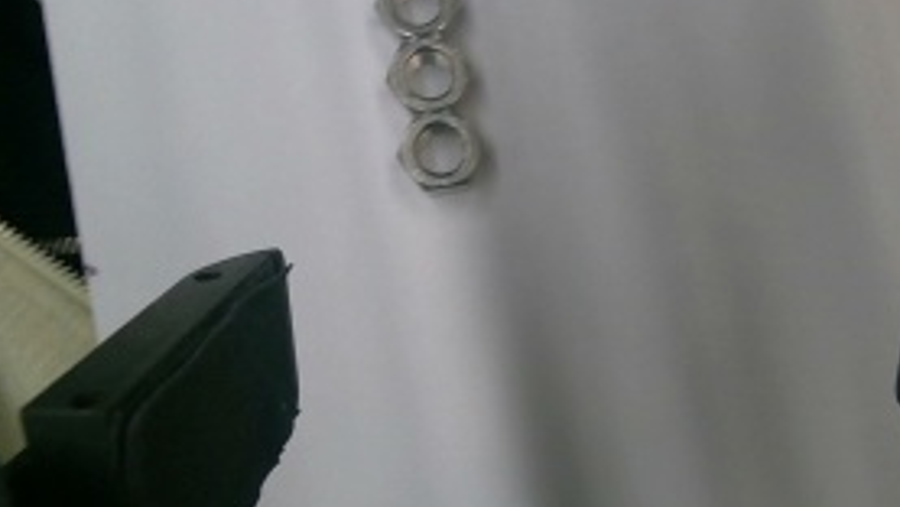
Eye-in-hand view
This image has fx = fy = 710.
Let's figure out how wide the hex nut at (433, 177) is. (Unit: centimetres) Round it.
My estimate is 2 cm.
